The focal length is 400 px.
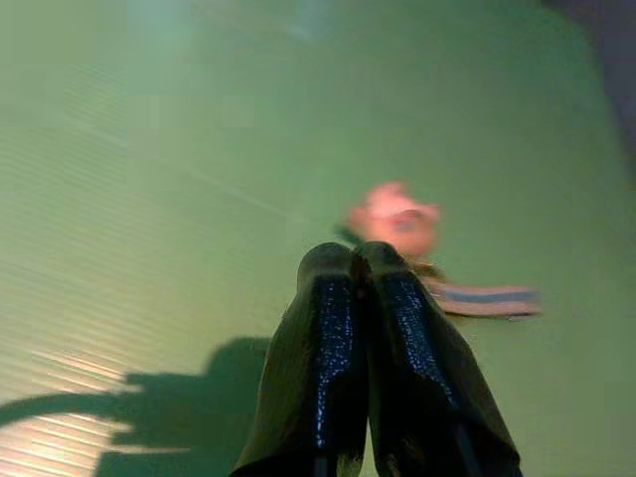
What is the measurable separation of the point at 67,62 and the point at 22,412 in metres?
0.14

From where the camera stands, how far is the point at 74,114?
157mm

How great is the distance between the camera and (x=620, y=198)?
28.7 centimetres

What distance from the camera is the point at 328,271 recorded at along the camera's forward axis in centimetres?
7.7

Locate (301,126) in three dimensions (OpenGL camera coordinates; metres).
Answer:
(-0.009, 0.054, -0.200)

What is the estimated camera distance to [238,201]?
0.17m

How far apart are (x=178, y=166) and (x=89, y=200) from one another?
0.116ft

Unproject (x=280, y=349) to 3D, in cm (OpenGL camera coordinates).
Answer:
(-0.6, -1.9, -6.5)

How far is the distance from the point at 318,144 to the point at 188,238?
82 millimetres

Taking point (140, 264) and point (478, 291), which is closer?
point (140, 264)

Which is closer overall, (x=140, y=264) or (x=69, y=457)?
(x=69, y=457)

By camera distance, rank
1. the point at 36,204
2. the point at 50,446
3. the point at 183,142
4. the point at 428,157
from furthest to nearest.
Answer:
1. the point at 428,157
2. the point at 183,142
3. the point at 36,204
4. the point at 50,446

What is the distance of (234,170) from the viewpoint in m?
0.17

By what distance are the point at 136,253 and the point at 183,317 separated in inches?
1.12

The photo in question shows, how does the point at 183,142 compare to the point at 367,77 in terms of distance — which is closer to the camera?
the point at 183,142

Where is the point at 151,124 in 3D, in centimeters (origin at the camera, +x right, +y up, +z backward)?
(-7.1, 4.7, -16.8)

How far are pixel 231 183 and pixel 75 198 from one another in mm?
57

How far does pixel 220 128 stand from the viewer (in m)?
0.18

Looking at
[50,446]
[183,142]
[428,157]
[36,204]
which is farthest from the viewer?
[428,157]

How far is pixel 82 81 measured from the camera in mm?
165

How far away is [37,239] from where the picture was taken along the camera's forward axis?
13.2 cm

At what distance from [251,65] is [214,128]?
0.168ft

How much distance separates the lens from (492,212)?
0.22 m
